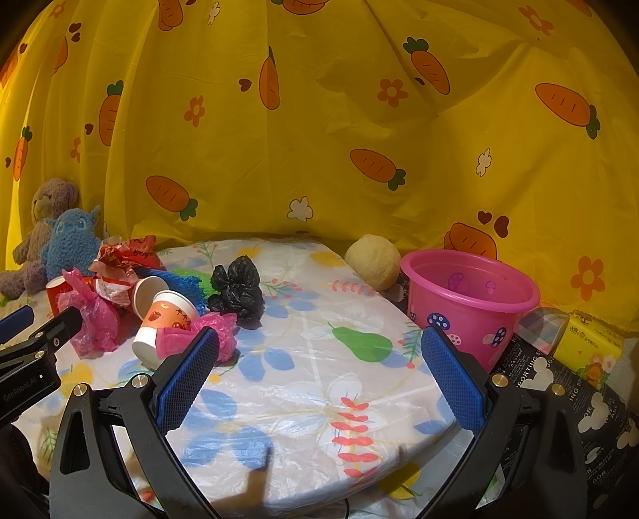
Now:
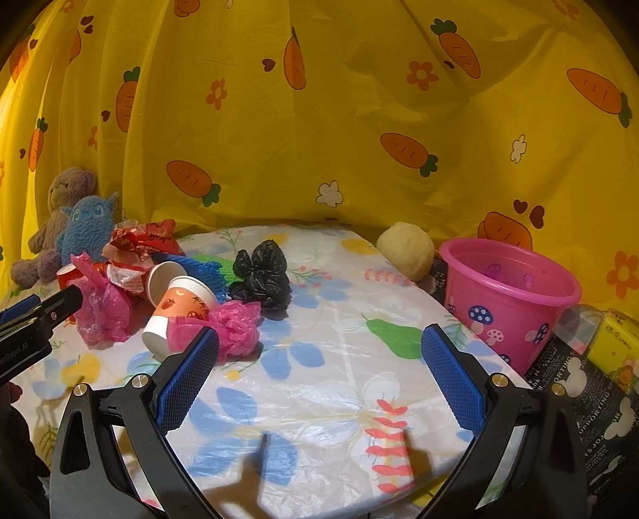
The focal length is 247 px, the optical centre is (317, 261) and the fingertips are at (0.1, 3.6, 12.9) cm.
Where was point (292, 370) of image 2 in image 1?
[265, 373]
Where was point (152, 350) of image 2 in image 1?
[141, 358]
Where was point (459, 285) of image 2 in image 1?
[418, 294]
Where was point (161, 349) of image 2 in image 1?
[149, 357]
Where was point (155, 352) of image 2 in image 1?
[143, 360]
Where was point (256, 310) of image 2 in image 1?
[232, 320]
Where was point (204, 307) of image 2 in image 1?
[186, 318]
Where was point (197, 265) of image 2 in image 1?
[178, 279]
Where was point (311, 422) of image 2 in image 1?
[284, 417]
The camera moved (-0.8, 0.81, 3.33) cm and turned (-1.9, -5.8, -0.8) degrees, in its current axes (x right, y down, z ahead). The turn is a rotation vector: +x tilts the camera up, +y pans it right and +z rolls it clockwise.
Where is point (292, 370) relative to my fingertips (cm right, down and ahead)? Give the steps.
Match in image 1: (265, 373)
Lens distortion: small
With the camera's turn undone = (265, 373) rotated by (1.9, 5.8, 0.8) degrees = (290, 361)
Parallax in y = 361 - 370 = -9 px, too small to triangulate
Depth ≈ 22.3 cm
Right of the camera ≈ -2.5 cm
Down from the camera ≈ 10.6 cm
Offset = (right, down, depth) - fingertips = (-2.5, 10.6, 22.3) - (0.1, 3.6, 12.9) = (-2.6, 7.0, 9.4) cm
Between the fingers? no
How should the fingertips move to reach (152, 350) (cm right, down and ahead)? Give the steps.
Match in image 1: (141, 358)
Lens distortion: too large to triangulate
Depth ≈ 20.6 cm
Right of the camera ≈ -17.5 cm
Down from the camera ≈ 9.4 cm
Offset = (right, down, depth) - fingertips = (-17.5, 9.4, 20.6) - (0.1, 3.6, 12.9) = (-17.6, 5.8, 7.7) cm
Between the fingers? no
